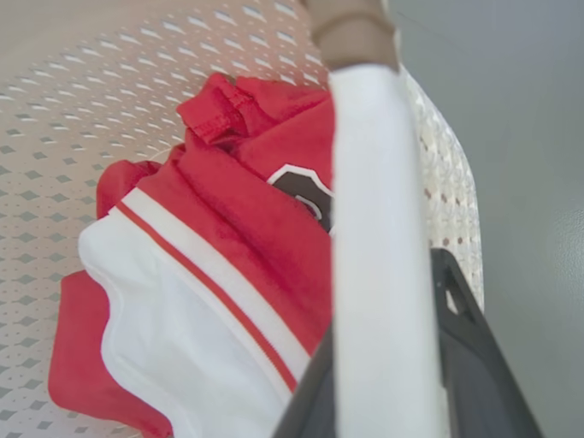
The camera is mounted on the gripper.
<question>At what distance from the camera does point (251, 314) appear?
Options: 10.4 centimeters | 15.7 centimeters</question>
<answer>15.7 centimeters</answer>
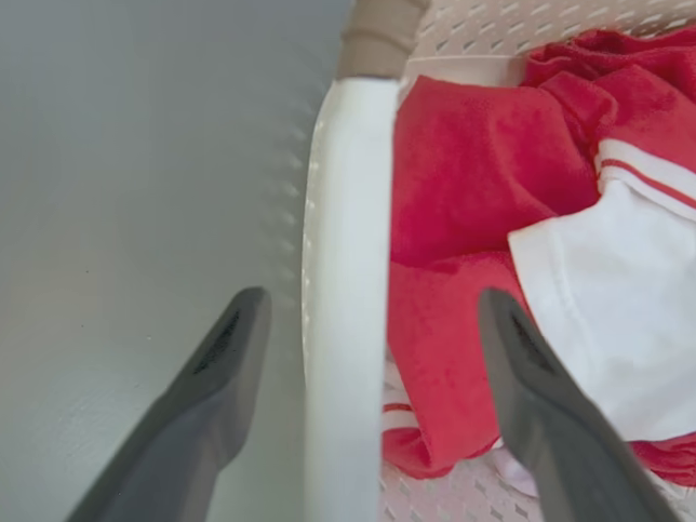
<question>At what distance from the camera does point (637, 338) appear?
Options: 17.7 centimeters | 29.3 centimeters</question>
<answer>17.7 centimeters</answer>
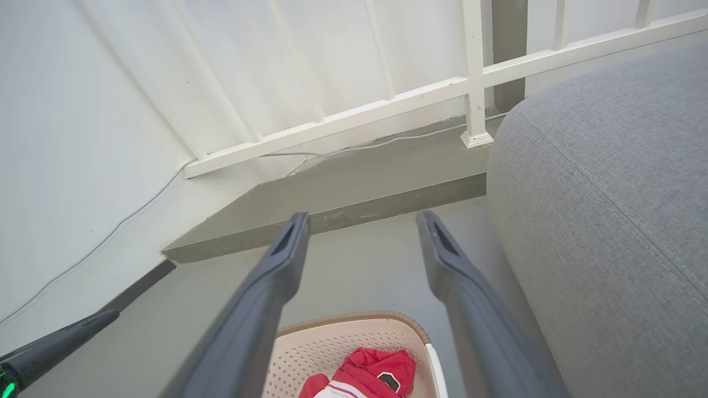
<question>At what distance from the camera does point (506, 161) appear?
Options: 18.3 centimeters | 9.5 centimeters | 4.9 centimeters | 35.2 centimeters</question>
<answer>35.2 centimeters</answer>
